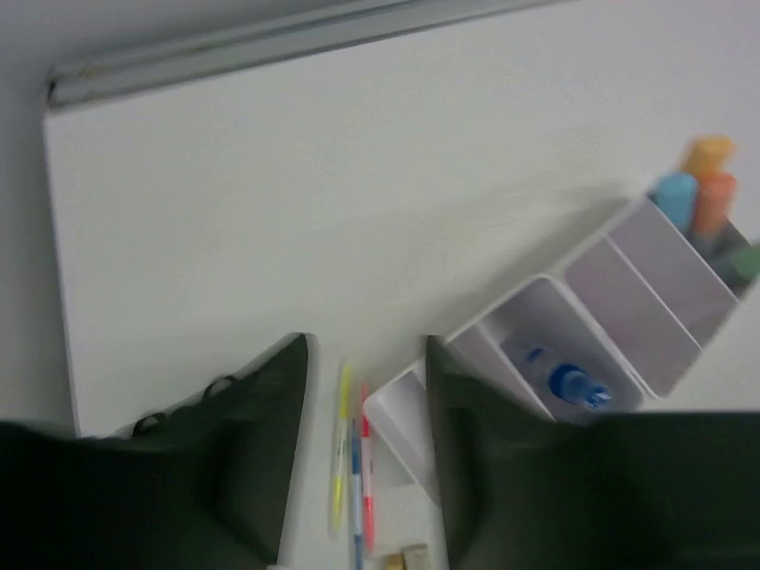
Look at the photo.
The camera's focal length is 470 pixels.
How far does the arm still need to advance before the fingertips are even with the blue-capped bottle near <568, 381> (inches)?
2.0 in.
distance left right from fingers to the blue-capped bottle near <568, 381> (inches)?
Right 4.6 in.
